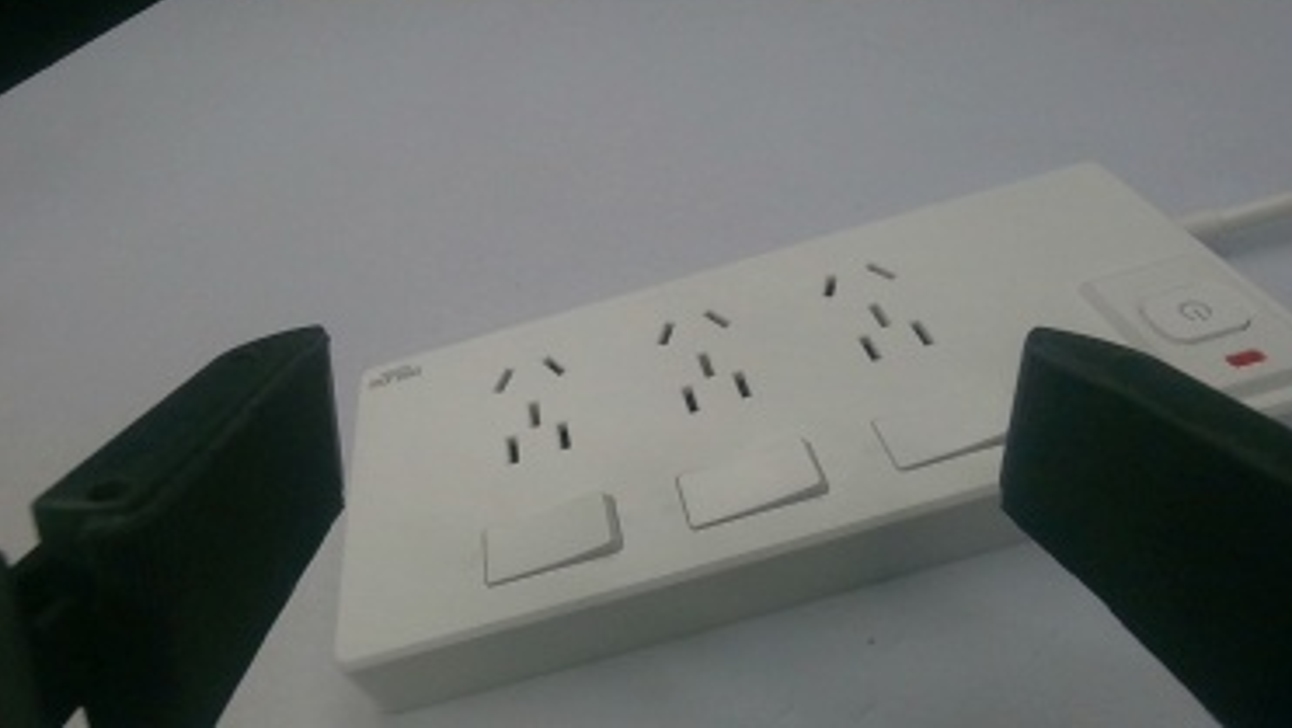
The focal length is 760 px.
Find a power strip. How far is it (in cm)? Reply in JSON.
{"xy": [694, 454], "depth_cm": 16.8}
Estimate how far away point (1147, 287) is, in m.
0.17
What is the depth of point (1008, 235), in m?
0.19
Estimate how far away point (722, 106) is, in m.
0.32
